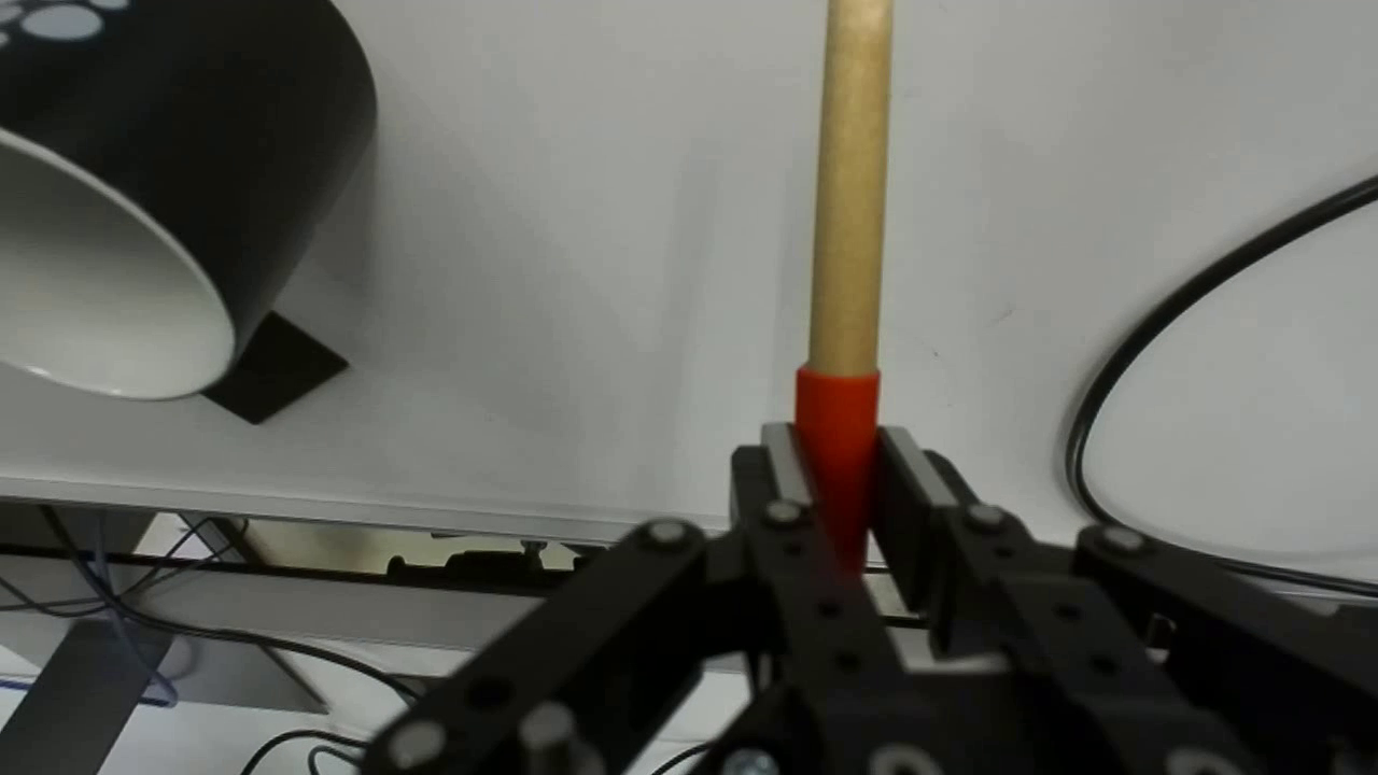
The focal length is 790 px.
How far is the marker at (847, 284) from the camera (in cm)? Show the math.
True span: about 1.3 cm
Endpoints: (812, 282), (880, 287)
Span in the image = sqrt((880 - 812)^2 + (287 - 282)^2) = 68 px
Distance from the camera = focal length * true span / span in the image = 790 * 1.3 / 68 = 15.1 cm
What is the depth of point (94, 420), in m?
0.393
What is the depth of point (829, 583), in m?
0.103
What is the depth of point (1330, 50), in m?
0.219
